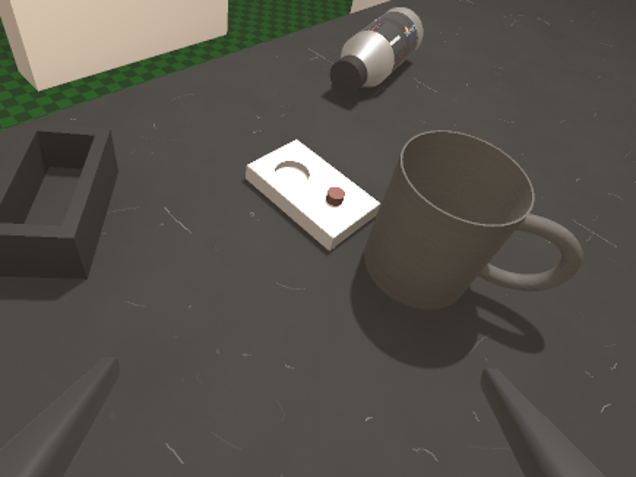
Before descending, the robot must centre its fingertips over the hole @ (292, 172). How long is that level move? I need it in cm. ~18.6 centimeters.
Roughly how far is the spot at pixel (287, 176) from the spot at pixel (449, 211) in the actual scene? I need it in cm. ~11.3 centimeters.
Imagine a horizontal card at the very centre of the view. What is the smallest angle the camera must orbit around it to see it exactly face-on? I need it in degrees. ~40°.
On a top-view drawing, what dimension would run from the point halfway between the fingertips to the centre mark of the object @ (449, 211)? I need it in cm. ~15.7 centimeters.
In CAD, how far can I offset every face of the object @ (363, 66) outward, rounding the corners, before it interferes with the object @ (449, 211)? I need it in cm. ~13.3 centimeters.
